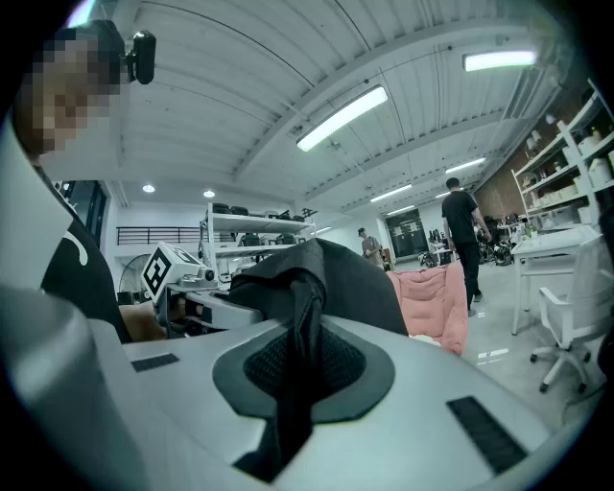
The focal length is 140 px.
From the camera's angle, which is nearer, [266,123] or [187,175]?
[266,123]

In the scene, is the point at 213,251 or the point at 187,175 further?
the point at 187,175

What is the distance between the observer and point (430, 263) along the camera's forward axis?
12.594 feet

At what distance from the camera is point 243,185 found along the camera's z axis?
2779 mm

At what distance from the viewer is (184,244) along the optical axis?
267.1 cm

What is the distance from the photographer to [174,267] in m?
0.151

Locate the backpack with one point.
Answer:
[341, 279]

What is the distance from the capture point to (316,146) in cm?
222.1

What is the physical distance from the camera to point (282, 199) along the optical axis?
11.359ft

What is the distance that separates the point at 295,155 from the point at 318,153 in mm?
433

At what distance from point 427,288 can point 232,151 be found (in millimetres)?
2986

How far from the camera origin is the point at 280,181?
10.102ft

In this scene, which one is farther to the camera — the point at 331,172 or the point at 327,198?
the point at 327,198

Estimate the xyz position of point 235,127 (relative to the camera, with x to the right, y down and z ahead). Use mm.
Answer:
(-979, -1594, 1513)

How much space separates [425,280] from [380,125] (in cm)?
244.3

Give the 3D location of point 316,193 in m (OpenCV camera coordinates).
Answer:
(0.214, -1.362, 3.683)

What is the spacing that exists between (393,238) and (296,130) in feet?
18.018

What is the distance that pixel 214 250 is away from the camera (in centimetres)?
155.0
